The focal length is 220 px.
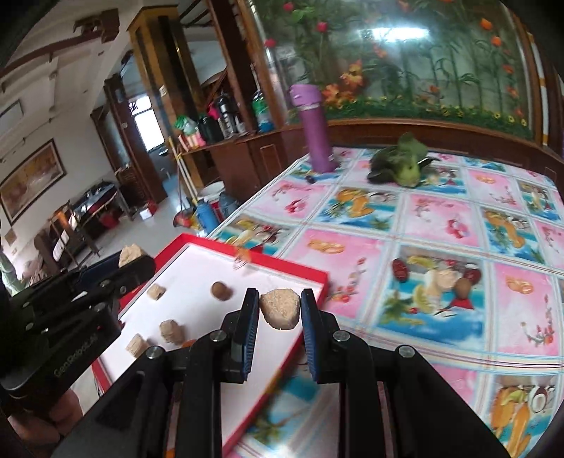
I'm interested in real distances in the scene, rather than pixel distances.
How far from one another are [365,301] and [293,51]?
146.5cm

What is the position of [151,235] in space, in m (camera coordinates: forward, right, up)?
(2.280, -1.533, 0.029)

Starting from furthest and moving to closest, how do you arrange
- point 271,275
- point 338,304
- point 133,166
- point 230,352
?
point 133,166 > point 271,275 > point 338,304 > point 230,352

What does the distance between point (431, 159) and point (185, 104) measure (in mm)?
2096

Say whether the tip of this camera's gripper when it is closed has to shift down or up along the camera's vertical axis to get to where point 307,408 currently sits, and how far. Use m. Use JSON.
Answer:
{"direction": "down", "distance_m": 0.106}

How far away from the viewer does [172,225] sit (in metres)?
2.328

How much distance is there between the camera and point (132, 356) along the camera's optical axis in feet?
0.649

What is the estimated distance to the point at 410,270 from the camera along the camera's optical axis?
0.727 feet

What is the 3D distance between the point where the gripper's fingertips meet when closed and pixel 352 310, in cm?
11.4

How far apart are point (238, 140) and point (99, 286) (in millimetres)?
1498

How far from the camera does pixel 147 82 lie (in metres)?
1.460

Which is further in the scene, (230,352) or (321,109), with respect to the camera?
(321,109)

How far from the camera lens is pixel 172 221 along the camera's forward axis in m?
2.406

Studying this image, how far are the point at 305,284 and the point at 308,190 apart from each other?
251mm

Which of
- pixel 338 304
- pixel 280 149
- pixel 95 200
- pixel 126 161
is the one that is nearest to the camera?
pixel 338 304

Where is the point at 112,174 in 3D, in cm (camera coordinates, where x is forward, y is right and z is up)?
(358.6, -365.9, 139.3)

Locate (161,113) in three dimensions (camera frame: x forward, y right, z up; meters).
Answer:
(1.675, -1.183, 1.245)

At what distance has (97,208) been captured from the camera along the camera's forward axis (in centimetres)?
243.8

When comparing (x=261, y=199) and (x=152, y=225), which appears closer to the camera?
(x=261, y=199)

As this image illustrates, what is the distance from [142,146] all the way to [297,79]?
290.2 centimetres

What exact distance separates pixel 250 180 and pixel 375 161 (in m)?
1.324

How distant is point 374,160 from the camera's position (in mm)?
348

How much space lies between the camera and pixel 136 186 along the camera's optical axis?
3.160 m

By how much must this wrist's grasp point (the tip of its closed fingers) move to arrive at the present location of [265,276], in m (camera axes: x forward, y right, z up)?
(0.140, -0.018, -0.012)

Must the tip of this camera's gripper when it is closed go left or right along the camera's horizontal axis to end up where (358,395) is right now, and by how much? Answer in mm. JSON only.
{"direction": "right", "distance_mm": 21}

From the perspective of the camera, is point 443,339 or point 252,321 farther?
point 443,339

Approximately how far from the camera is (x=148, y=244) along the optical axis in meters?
2.114
